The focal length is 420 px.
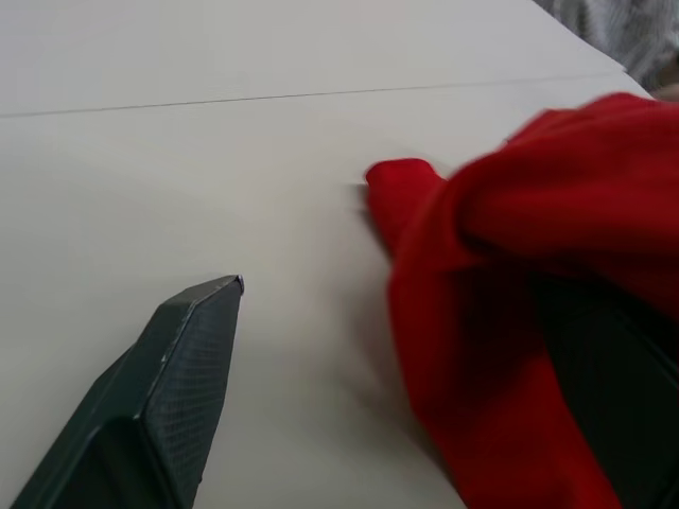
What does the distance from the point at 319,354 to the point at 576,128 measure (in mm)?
72

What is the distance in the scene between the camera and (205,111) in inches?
5.78

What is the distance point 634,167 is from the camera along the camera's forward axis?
0.233ft

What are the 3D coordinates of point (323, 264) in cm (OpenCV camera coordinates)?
(-0.5, 0.3, 11.9)

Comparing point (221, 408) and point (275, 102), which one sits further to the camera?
point (275, 102)

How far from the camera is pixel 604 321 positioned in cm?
7.1

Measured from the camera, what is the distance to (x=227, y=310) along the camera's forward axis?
84 millimetres

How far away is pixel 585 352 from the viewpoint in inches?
2.93

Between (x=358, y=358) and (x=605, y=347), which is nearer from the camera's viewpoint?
(x=605, y=347)

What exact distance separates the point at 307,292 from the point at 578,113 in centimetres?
7.6

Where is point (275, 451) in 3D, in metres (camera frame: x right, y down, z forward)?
(-0.013, 0.039, 0.083)

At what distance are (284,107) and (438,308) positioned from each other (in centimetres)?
10.8

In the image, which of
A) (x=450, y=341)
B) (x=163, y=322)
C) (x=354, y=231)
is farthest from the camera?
(x=354, y=231)

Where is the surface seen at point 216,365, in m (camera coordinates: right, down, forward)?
(-0.023, 0.021, 0.078)

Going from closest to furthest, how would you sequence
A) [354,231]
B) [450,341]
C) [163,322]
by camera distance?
[163,322] < [450,341] < [354,231]

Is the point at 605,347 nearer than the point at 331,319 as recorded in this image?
Yes

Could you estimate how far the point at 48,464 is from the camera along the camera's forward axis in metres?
0.05

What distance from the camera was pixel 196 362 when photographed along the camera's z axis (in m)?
0.07

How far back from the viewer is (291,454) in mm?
84

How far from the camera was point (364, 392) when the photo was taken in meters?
0.10

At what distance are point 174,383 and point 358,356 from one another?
0.171ft

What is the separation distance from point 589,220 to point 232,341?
72 millimetres
